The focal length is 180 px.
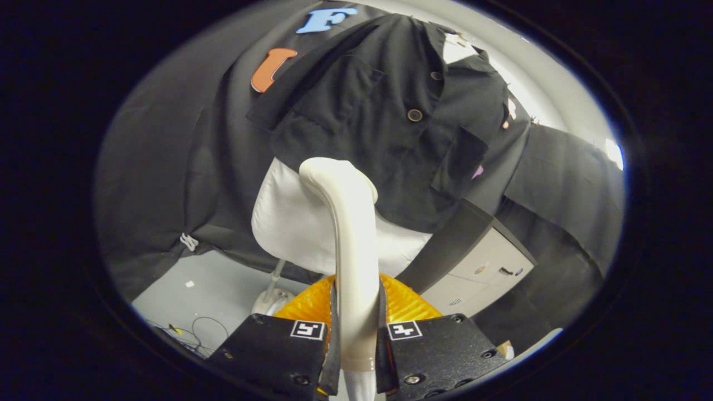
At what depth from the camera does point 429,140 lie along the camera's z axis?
260mm

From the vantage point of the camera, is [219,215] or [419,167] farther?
[219,215]

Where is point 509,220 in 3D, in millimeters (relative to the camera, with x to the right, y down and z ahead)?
(1017, 138, 903)

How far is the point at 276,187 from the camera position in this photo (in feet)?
0.798

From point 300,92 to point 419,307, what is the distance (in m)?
0.311

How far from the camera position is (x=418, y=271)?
393 millimetres

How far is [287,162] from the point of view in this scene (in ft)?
0.758

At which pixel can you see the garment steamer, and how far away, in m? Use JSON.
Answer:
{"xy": [351, 240], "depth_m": 0.119}

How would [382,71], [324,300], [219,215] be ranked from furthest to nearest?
1. [219,215]
2. [382,71]
3. [324,300]

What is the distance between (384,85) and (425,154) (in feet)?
0.472

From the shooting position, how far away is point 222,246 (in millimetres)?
883

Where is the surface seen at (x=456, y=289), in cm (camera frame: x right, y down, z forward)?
(23.3, 24.5, 34.3)

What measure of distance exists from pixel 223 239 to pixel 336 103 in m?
1.153

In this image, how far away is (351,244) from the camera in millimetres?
118

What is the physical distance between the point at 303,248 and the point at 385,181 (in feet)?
0.599

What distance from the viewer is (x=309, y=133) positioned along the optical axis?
222 millimetres

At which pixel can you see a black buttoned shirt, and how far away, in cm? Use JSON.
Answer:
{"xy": [384, 122], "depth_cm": 23.3}

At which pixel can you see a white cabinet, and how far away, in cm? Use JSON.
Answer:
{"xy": [479, 273], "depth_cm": 32.4}

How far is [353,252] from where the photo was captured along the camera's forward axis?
11.5 cm

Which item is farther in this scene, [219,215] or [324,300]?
[219,215]

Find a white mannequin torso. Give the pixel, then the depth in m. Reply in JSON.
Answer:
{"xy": [289, 228], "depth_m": 0.268}
